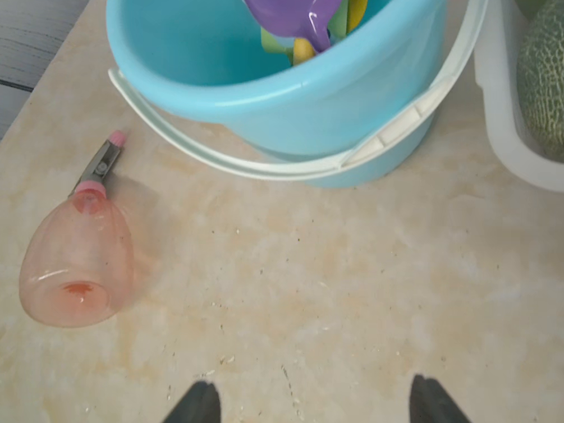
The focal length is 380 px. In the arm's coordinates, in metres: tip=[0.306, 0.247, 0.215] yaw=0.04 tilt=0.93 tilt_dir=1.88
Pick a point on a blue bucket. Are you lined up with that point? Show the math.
Blue bucket: pixel (182, 27)
Going straight down, the gripper lands at: (412, 364)
Error right in the picture ~ -0.123 m
Error up in the picture ~ 0.202 m
Picture right, in the arm's axes = (cos(yaw), sin(yaw)) = (cos(0.04), sin(0.04)) = (0.999, 0.040)
Picture up, in the arm's axes = (-sin(yaw), cos(yaw)) = (-0.040, 0.999)
Move = error right * picture right + error up * picture up = -0.123 * (0.999, 0.040) + 0.202 * (-0.040, 0.999) = (-0.131, 0.197) m
Goal = tip + move = (0.306, 0.247) + (-0.131, 0.197) = (0.175, 0.444) m
Length of the move = sqrt((-0.131)**2 + 0.197**2) = 0.237 m
Lined up (within 0.02 m)? 0.237 >= 0.02, so no
